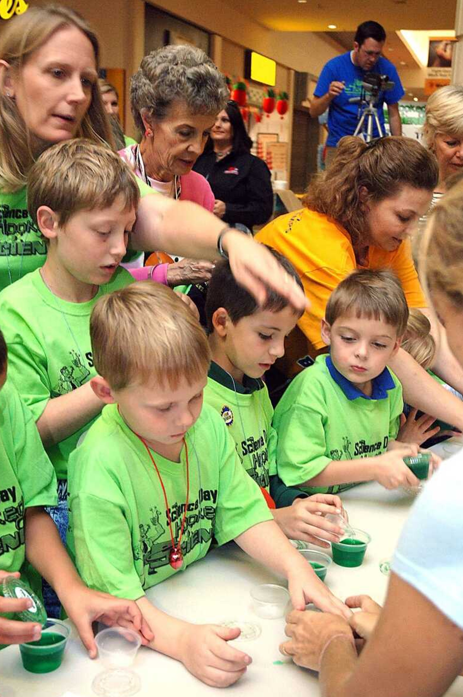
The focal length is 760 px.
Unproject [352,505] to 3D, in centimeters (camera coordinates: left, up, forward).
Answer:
(-32, -42, 200)

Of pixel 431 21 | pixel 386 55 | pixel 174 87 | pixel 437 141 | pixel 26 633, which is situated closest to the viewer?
pixel 26 633

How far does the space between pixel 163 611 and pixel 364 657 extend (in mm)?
590

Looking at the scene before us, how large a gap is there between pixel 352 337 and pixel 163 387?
0.87 metres

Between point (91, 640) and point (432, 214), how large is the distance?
2.88 feet

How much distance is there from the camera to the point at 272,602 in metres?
1.46

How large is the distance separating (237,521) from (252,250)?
582 mm

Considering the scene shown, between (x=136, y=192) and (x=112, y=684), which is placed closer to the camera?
(x=112, y=684)

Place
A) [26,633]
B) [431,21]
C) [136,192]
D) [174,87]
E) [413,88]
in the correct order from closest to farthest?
[26,633] → [136,192] → [174,87] → [431,21] → [413,88]

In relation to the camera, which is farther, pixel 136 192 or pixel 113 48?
pixel 113 48

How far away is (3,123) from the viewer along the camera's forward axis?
188 cm

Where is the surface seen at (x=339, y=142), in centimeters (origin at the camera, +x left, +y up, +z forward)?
(-42, 80, 294)

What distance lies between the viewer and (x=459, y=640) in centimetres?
83

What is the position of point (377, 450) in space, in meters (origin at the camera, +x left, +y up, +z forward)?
(-0.44, -0.30, 2.26)

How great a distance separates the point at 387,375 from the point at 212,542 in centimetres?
85

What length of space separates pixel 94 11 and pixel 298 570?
9.38m

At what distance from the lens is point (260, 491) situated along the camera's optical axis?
1695mm

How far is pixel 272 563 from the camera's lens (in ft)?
5.11

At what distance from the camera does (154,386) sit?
1.43m

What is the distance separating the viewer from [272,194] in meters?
5.32

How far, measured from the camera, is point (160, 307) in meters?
1.49

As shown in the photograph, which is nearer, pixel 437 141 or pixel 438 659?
pixel 438 659

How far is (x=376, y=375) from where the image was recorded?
2.19 metres
